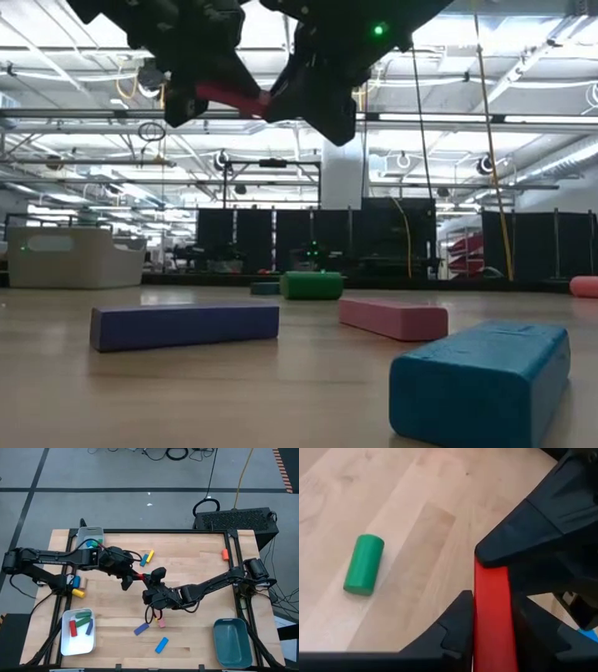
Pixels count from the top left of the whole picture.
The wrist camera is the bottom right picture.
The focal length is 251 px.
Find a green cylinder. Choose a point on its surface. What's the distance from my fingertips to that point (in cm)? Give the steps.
Where the fingertips would meet: at (489, 606), depth ~ 11.0 cm
Green cylinder: at (364, 563), depth ~ 26.0 cm
Ahead = object depth - fingertip depth = 26.0 - 11.0 = 15.0 cm
Right of the fingertips ~ -11.7 cm
Down from the fingertips ~ -1.8 cm
Straight-line distance = sqrt(ahead**2 + right**2 + down**2) = sqrt(15.0**2 + (-11.7)**2 + (-1.8)**2) = 19.1 cm
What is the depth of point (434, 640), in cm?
6.4
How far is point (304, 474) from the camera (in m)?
0.29
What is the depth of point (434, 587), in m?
0.31
